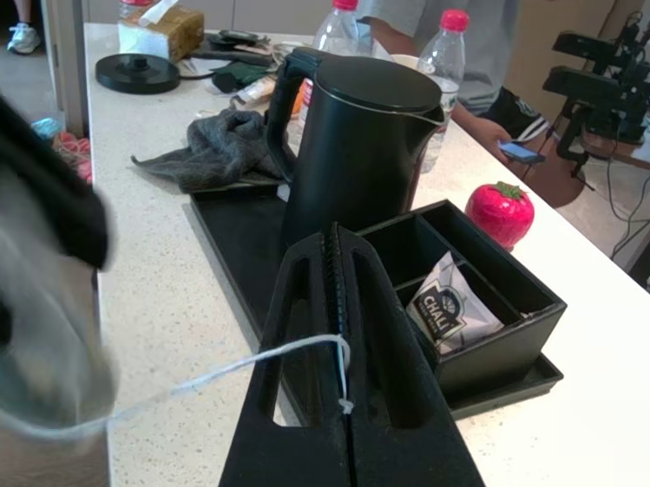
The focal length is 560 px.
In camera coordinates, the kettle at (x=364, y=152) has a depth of 515 millimeters.
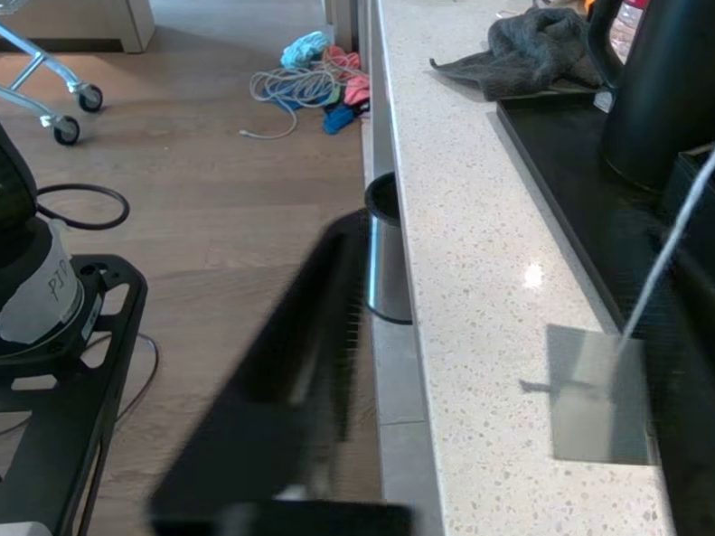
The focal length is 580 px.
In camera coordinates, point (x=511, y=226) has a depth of 468 millimeters.
